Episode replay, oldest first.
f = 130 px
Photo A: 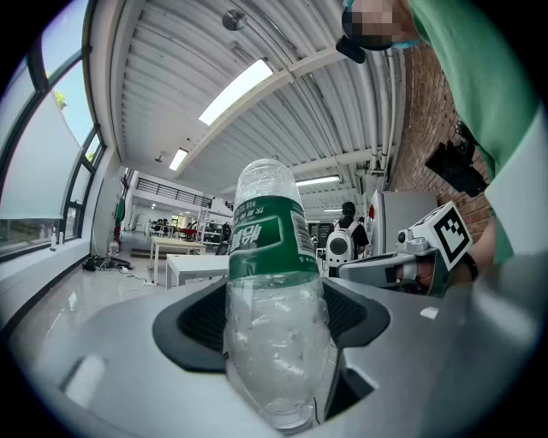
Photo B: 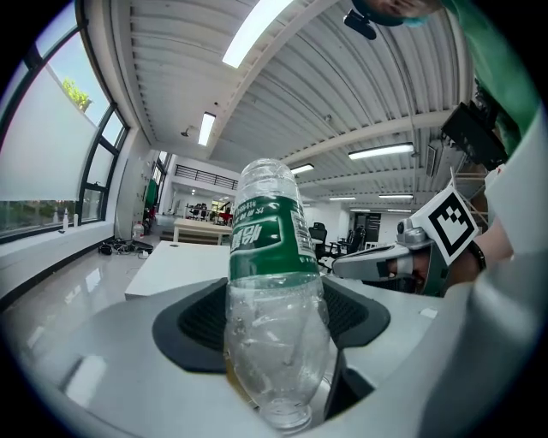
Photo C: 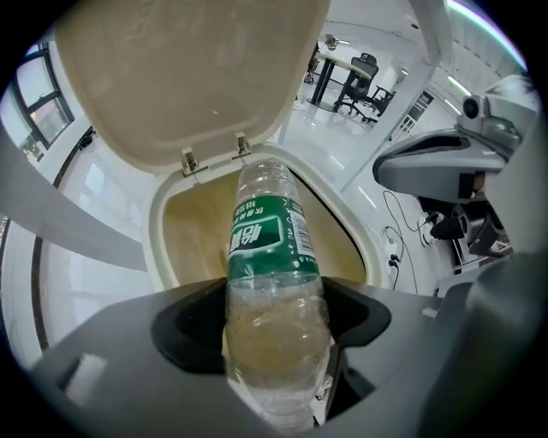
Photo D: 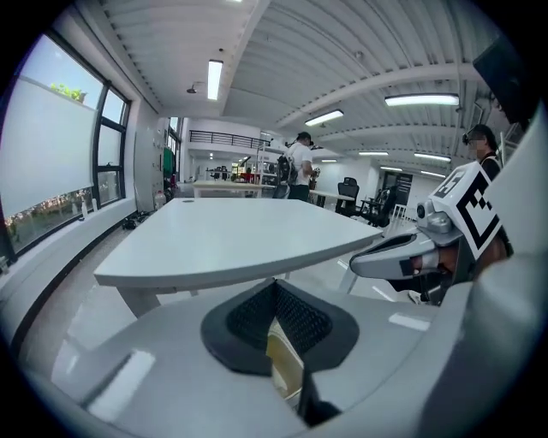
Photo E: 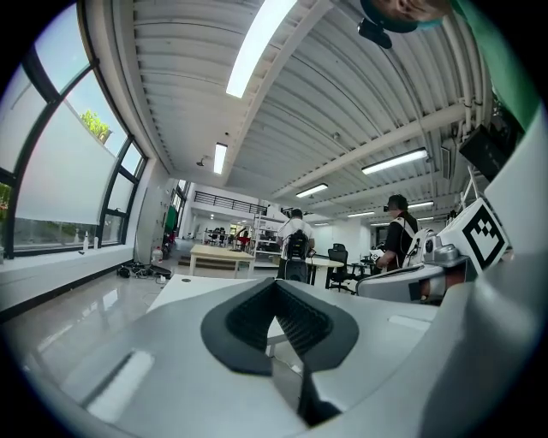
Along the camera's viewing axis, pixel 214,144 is 236 centimetres out.
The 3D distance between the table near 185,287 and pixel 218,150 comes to 220 centimetres.
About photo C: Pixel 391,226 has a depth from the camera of 66 centimetres.
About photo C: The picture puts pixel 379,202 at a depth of 73 centimetres.
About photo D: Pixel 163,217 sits 32 centimetres from the camera.
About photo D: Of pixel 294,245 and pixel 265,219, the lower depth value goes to pixel 294,245.
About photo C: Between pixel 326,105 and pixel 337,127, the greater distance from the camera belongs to pixel 326,105.
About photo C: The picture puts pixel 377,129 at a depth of 28 centimetres.
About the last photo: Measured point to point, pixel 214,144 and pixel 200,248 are 207 centimetres apart.
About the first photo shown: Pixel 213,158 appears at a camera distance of 290 centimetres.
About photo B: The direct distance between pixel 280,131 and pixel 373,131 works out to 173 centimetres.
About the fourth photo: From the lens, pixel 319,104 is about 219 centimetres away.
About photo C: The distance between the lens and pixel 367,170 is 89 centimetres.
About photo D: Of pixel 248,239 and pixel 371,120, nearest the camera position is pixel 248,239.
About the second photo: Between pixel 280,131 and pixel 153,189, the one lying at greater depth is pixel 153,189.
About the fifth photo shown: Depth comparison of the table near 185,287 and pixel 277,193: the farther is pixel 277,193.
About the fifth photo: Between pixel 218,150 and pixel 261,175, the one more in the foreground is pixel 218,150.
